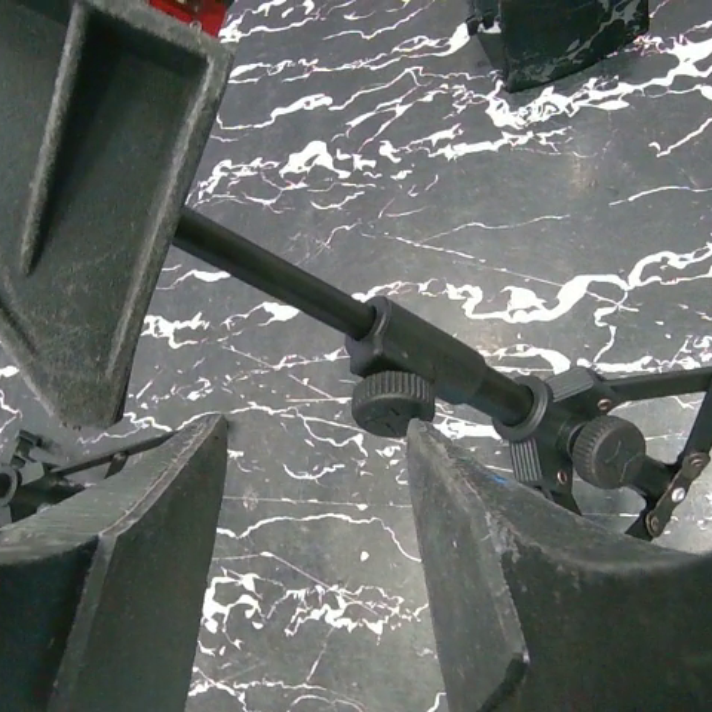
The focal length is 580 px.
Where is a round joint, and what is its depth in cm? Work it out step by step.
Pixel: (390, 399)
Opposite edges: (352, 404), (433, 404)
Apparent size = 433 - 352 = 81 px
True size ≈ 2.3 cm
Distance = focal length · true size / apparent size = 580 · 2.3 / 81 = 16.5 cm
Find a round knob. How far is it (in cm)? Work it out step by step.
Pixel: (608, 451)
Opposite edges: (593, 484), (625, 421)
Apparent size = √((625 - 593)² + (484 - 421)²) = 71 px
True size ≈ 2.2 cm
Distance = focal length · true size / apparent size = 580 · 2.2 / 71 = 18.0 cm
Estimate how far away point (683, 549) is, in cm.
27.7
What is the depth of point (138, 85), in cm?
10.4
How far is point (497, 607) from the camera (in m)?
0.072
